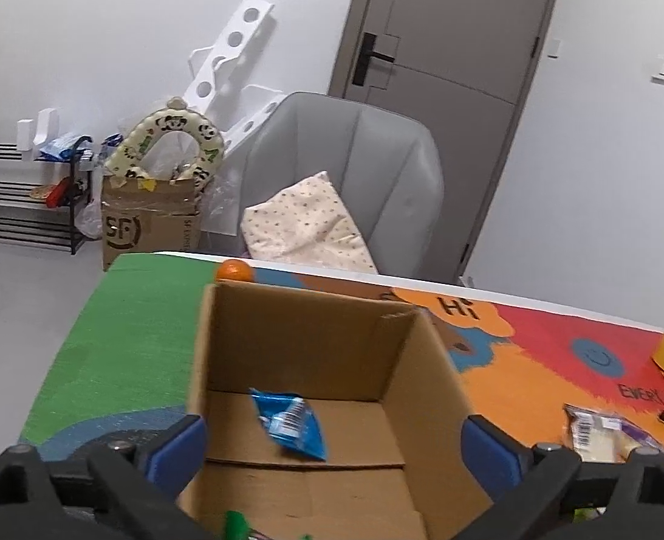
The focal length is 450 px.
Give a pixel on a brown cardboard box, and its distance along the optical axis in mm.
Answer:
[418, 369], 314 mm

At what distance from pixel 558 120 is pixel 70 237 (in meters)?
2.110

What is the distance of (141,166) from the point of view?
1.541m

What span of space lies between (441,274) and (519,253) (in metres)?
0.547

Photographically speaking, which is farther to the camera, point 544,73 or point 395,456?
point 544,73

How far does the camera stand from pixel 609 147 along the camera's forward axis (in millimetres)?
1301

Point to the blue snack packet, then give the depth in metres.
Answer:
(290, 424), 0.286 metres

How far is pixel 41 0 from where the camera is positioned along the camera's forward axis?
1410 millimetres

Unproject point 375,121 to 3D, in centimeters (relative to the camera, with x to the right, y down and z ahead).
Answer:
(10.8, -37.4, 109.3)

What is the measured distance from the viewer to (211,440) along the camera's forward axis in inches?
11.46

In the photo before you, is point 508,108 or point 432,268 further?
point 432,268

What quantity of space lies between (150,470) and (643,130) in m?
1.545

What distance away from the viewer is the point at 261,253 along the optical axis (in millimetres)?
991

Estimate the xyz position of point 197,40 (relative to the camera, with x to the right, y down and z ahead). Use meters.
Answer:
(-0.548, -0.953, 1.637)

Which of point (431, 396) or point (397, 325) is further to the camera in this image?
point (397, 325)

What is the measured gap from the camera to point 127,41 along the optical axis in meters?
1.586

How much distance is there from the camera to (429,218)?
1.032 metres

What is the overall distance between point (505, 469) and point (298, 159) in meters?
1.019

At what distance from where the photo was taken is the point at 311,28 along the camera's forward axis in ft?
5.507
